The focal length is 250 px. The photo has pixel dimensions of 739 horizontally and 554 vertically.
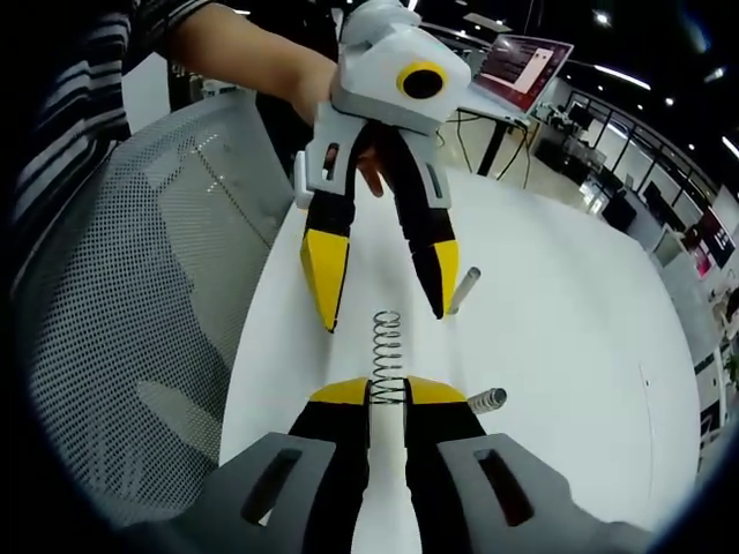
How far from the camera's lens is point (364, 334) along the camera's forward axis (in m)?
0.208

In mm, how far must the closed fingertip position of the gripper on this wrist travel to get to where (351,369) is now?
67

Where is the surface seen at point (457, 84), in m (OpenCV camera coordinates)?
(0.044, -0.107, 0.102)

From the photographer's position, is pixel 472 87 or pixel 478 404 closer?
pixel 478 404

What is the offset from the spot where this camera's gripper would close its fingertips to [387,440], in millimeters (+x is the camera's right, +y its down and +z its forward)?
(2, 61, 26)

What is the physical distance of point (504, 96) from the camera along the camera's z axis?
1.406 ft

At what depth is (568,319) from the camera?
256mm

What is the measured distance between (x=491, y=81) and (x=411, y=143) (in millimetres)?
629

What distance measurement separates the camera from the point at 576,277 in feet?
1.047

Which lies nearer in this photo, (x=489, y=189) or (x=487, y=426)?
(x=487, y=426)

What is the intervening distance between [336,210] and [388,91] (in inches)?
2.93

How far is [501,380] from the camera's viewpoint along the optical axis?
19.4cm

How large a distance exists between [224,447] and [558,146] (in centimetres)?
565.6

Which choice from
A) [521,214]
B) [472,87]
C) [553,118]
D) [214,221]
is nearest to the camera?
[214,221]

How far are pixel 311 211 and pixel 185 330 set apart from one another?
167mm

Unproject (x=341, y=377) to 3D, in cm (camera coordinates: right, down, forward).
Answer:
(-3.0, 8.1, 17.9)

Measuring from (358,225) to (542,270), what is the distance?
10.82 inches

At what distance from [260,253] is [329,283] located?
0.640 feet

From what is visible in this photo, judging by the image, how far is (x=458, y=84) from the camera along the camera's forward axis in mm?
101

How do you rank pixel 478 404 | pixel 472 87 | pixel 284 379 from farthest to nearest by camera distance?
1. pixel 472 87
2. pixel 284 379
3. pixel 478 404

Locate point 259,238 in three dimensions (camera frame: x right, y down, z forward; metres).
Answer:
(-0.145, -0.044, 0.269)

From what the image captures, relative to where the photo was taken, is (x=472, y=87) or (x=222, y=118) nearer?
(x=222, y=118)

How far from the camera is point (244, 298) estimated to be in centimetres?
23.6

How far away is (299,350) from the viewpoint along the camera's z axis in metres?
0.188

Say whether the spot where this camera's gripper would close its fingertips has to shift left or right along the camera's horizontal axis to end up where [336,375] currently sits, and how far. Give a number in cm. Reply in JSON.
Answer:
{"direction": "left", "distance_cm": 3.7}

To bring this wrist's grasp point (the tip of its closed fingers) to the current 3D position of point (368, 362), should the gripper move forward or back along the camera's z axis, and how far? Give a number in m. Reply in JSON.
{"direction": "forward", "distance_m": 0.066}

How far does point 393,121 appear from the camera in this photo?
0.134 metres
